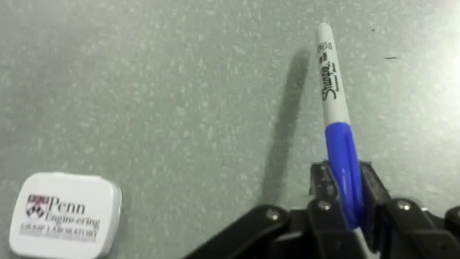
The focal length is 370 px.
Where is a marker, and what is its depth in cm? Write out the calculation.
Position in the image: (342, 150)
Endpoints: (325, 128), (349, 123)
Apparent span = sqrt((349 - 325)^2 + (128 - 123)^2) = 25 px
Actual span: about 1.1 cm
Depth = focal length * actual span / apparent span = 370 * 1.1 / 25 = 16.3 cm
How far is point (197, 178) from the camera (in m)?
0.235
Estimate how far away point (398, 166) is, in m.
0.232
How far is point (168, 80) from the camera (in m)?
0.252
